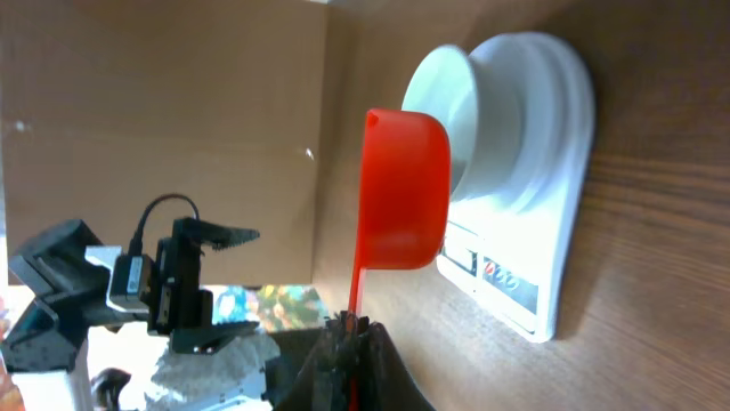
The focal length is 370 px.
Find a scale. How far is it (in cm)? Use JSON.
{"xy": [505, 95], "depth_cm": 24.3}
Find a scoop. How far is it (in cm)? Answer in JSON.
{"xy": [396, 218], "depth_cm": 10.5}
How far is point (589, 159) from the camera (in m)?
0.247
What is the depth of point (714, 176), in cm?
18.2
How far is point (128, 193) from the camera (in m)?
0.968
